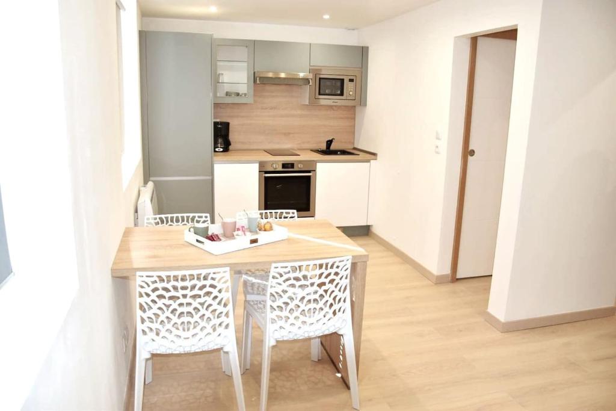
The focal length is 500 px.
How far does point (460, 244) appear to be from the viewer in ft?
14.6

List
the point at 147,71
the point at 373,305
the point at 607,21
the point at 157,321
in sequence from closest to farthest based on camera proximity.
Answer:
1. the point at 157,321
2. the point at 607,21
3. the point at 373,305
4. the point at 147,71

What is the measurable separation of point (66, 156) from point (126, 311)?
152cm

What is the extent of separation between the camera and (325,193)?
18.0 feet

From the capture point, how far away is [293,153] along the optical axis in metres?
5.61

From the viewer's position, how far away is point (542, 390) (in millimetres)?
2865

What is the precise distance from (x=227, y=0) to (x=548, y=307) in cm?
355

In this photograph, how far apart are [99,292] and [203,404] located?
988 millimetres

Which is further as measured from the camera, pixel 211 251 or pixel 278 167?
pixel 278 167

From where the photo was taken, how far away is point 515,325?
3.57 m

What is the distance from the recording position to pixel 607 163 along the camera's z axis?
11.5 ft

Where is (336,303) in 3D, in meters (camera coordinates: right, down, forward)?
(0.14, 0.50, 2.52)

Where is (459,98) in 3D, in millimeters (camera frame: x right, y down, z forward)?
(1248, -883, 4098)

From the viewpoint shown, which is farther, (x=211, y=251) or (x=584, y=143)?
(x=584, y=143)

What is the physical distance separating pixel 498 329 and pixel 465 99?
185 cm

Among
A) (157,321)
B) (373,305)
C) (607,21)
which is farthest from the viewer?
(373,305)

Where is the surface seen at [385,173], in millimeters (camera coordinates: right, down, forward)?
(837, -349, 5340)

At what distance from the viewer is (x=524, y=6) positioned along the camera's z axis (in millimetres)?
3217

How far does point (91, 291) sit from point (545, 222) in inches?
116

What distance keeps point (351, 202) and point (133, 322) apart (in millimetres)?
3012

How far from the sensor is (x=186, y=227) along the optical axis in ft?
9.96

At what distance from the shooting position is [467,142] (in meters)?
4.22

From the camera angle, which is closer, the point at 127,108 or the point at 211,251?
the point at 211,251
